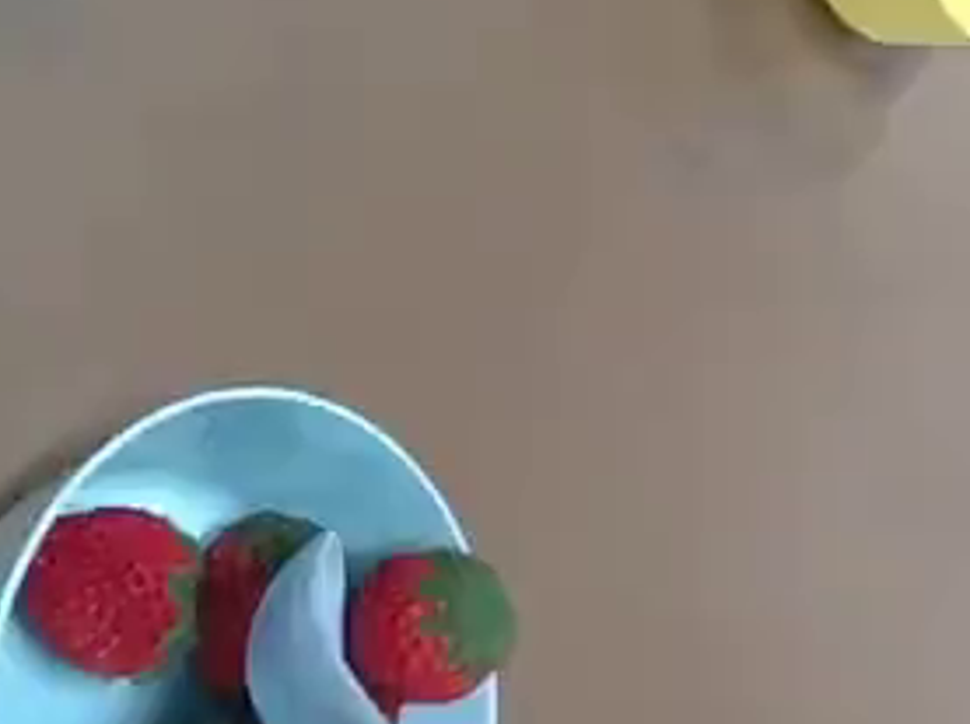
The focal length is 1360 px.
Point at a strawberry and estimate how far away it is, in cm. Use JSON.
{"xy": [106, 599], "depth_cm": 24.4}
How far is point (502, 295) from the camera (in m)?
0.358
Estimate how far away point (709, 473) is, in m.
0.424
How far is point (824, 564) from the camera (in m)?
0.474
